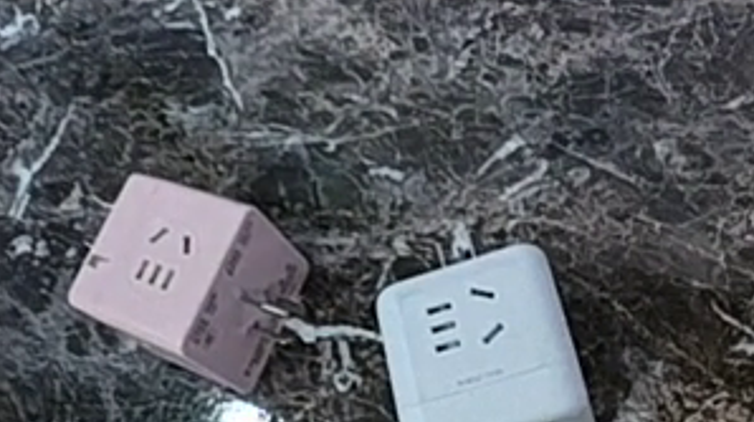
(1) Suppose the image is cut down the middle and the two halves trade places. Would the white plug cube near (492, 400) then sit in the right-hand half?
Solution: no
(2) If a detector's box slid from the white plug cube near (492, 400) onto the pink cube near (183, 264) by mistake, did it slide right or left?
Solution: left
